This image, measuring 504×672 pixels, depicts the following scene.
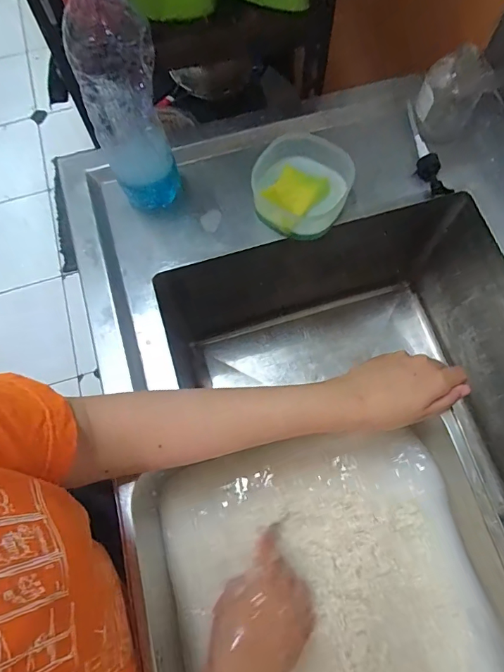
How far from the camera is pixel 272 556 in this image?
401 mm

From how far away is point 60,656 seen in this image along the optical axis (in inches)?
8.80

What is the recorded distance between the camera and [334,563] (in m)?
0.420

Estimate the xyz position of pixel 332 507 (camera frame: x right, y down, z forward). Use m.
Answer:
(0.084, 0.178, 0.435)

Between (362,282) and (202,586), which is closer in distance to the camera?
(202,586)

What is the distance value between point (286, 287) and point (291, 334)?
159 mm

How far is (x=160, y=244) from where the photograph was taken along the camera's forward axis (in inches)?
25.45

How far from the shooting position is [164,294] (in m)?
0.665

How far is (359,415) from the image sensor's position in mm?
373

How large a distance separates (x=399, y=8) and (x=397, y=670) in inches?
37.53

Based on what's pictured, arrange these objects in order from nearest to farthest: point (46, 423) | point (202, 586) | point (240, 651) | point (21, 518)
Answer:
point (21, 518), point (46, 423), point (240, 651), point (202, 586)

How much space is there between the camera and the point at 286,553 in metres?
0.425

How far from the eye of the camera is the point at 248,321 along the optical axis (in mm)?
864

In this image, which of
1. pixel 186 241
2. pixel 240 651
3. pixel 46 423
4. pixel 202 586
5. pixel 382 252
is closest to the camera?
pixel 46 423

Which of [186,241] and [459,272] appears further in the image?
[459,272]

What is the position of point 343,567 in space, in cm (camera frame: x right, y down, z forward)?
(9.3, 23.3, 42.0)

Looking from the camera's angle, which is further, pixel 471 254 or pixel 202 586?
pixel 471 254

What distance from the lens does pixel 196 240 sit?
63.9cm

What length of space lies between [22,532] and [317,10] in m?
0.739

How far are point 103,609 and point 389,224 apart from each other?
0.617 m

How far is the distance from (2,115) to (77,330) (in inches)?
35.41

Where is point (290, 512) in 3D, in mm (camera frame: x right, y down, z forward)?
(41, 184, 438)

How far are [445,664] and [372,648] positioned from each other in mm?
70
